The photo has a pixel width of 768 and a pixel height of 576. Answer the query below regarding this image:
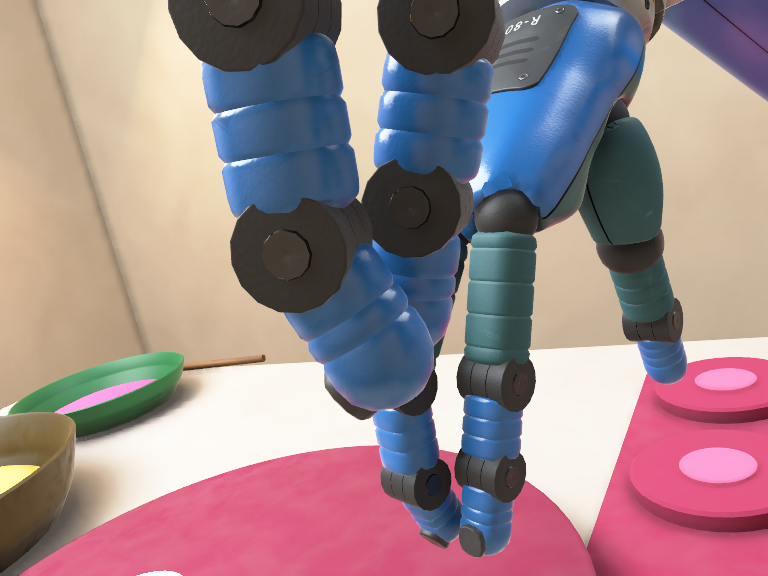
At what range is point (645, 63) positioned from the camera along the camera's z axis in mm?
1730

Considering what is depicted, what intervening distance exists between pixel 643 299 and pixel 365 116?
197.6cm

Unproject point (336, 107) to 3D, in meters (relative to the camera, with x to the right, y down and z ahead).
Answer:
(-0.006, -0.021, 0.080)

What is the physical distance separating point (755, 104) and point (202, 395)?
1448 mm

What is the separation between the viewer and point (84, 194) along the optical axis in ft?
9.032

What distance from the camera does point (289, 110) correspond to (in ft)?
0.250

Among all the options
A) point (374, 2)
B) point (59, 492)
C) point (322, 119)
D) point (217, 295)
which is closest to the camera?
point (322, 119)

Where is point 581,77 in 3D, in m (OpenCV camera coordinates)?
(0.059, -0.062, 0.201)

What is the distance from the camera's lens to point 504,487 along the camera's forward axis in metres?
0.182

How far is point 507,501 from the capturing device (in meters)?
0.184

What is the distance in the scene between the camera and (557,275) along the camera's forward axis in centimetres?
199.5

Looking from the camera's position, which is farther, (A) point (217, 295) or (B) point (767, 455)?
(A) point (217, 295)

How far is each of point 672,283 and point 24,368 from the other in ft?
7.217

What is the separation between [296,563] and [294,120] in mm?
589

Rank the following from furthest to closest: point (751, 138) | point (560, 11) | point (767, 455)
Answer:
point (751, 138) > point (767, 455) > point (560, 11)

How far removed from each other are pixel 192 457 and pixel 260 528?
37.5 cm

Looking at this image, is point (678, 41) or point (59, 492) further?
point (678, 41)

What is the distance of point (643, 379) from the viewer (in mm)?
916

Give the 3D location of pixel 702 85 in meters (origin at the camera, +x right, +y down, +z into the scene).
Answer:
(0.790, -0.502, 1.686)

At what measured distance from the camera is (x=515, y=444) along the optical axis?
0.184 meters

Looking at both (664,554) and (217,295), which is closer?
(664,554)

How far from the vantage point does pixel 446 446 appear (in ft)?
2.808

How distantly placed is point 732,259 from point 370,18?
122.7 centimetres
